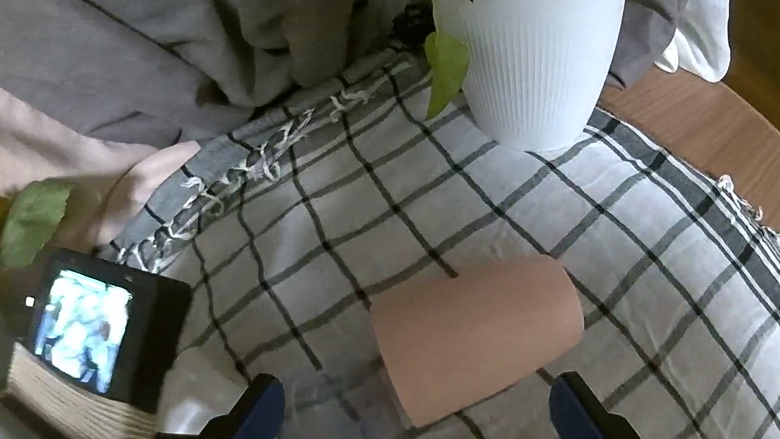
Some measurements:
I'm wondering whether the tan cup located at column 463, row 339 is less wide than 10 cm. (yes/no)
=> yes
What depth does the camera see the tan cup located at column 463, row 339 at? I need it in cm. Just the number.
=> 17.8
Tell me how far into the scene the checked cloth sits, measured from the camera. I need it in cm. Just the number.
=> 31.3
